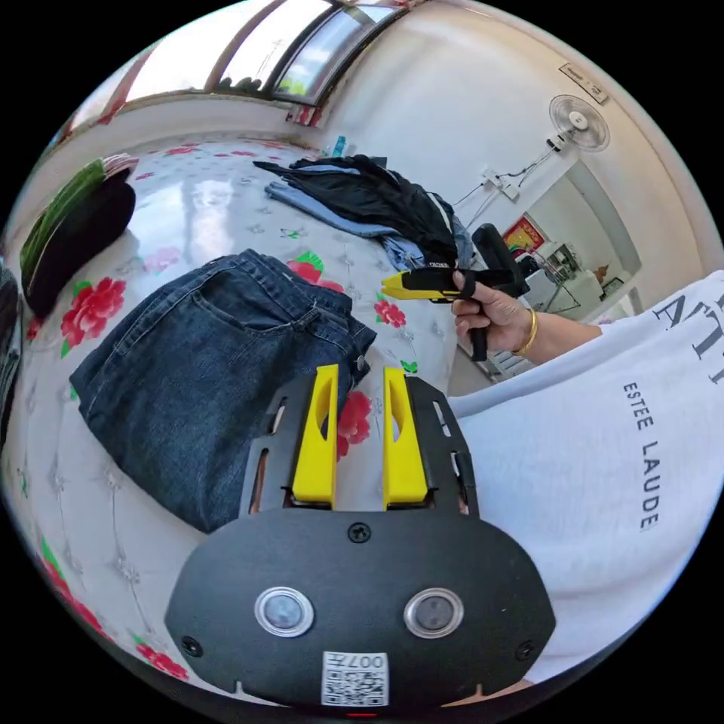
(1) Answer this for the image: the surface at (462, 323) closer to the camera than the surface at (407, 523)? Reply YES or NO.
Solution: NO.
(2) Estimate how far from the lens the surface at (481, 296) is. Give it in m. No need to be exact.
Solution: 0.21 m.
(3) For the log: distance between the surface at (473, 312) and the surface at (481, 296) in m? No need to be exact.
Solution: 0.03 m.
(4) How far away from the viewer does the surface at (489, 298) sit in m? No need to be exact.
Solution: 0.21 m.
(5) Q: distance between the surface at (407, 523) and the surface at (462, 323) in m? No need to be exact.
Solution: 0.25 m.
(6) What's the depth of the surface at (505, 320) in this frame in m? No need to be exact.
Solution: 0.22 m.
